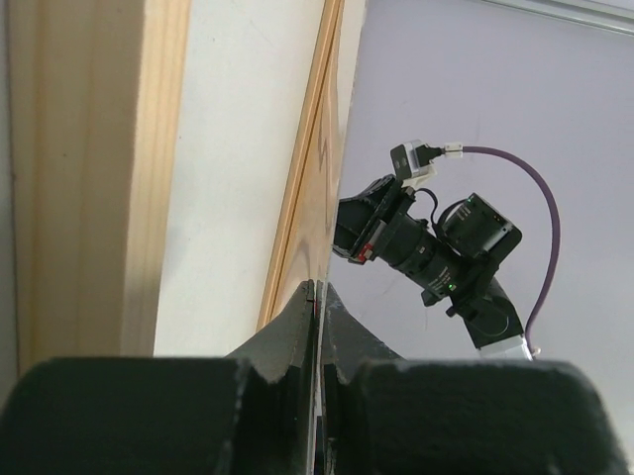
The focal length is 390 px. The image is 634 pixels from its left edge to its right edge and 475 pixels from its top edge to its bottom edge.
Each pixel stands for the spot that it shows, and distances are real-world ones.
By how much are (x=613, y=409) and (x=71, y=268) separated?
1.11 meters

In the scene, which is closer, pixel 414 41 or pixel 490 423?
pixel 490 423

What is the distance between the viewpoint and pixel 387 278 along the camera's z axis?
842 millimetres

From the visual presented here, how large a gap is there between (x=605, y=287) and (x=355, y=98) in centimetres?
63.9

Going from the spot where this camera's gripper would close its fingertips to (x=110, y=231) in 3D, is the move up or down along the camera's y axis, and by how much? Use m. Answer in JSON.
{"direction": "up", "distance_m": 0.019}

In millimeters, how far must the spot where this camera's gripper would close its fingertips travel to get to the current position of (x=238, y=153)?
82

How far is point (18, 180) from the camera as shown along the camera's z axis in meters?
0.06

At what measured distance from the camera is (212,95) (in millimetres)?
138

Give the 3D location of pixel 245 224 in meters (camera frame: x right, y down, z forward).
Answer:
(-0.046, -0.012, 0.242)

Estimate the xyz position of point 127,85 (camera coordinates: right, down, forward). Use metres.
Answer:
(-0.028, -0.023, 0.057)

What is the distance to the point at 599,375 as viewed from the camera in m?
0.84

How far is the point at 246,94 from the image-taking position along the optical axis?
6.93 inches

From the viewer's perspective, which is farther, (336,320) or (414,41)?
(414,41)

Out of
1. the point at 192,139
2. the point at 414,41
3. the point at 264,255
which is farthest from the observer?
the point at 414,41

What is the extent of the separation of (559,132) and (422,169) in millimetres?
460

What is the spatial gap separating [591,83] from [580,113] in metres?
0.05

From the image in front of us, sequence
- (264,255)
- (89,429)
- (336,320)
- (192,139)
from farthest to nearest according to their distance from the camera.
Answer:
(264,255), (192,139), (336,320), (89,429)

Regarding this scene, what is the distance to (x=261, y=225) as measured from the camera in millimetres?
298

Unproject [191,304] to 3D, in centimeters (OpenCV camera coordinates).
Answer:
(-5.7, 2.7, 17.6)

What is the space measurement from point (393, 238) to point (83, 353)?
37.0cm

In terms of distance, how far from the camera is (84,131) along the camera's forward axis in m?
0.06

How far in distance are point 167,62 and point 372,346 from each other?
6.7 cm

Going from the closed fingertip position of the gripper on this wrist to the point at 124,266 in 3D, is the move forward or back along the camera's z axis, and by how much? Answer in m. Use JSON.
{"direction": "back", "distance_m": 0.083}

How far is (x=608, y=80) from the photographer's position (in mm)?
697

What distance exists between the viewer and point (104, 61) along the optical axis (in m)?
0.06

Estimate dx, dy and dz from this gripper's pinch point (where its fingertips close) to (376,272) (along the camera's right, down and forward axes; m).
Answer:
(0.128, 0.045, 0.688)

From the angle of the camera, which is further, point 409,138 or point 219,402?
point 409,138
